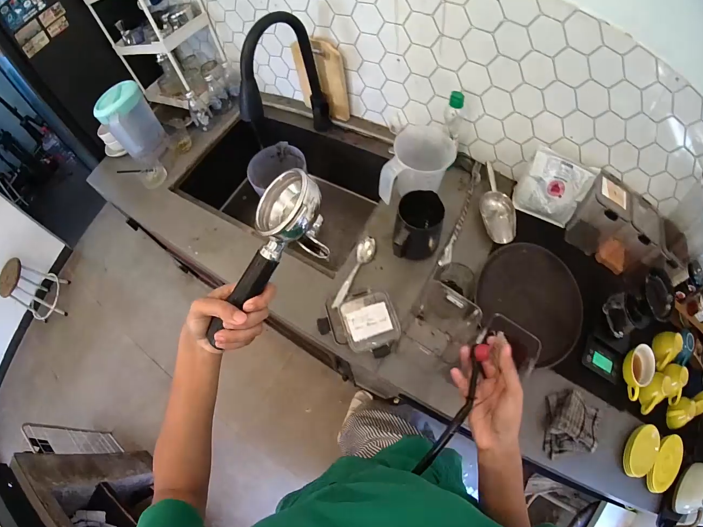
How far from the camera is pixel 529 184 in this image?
0.671 m

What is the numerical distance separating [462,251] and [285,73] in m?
0.712

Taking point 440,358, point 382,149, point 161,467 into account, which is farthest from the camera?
point 382,149

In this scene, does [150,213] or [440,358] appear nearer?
[440,358]

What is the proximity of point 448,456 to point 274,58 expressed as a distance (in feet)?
3.537

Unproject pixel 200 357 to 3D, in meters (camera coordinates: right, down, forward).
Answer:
(-0.172, 0.110, 0.346)

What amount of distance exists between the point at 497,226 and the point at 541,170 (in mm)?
169

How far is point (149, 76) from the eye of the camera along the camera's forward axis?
933mm

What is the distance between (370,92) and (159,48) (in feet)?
2.055

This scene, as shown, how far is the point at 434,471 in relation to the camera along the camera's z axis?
1.426 ft

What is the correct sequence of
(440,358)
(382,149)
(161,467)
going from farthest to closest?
(382,149) > (440,358) > (161,467)

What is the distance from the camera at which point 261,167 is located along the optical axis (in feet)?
2.927

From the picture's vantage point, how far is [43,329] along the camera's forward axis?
148.9cm

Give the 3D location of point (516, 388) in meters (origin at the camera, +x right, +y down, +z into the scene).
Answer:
(0.195, 0.141, 0.332)

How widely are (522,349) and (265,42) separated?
978 millimetres

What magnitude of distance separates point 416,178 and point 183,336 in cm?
55.5

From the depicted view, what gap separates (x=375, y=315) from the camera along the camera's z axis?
64.5cm

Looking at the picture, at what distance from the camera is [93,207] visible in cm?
210.3

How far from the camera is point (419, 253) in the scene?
70.8 cm

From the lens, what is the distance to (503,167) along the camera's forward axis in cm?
77.3

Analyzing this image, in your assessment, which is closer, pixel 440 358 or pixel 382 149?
pixel 440 358

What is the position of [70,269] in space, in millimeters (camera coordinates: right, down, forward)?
(-1910, 32, 1679)

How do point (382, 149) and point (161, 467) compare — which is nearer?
point (161, 467)
